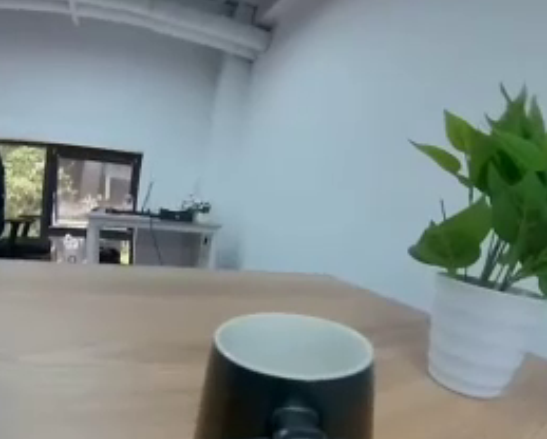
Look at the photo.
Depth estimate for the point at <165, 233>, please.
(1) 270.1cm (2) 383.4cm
1
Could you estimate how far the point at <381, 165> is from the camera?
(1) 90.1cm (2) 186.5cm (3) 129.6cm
3
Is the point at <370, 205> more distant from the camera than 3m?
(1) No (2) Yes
1
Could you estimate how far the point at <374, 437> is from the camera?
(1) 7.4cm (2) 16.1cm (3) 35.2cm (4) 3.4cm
2
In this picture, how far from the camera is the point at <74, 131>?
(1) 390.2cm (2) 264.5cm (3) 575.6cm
2
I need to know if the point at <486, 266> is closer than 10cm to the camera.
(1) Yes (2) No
2
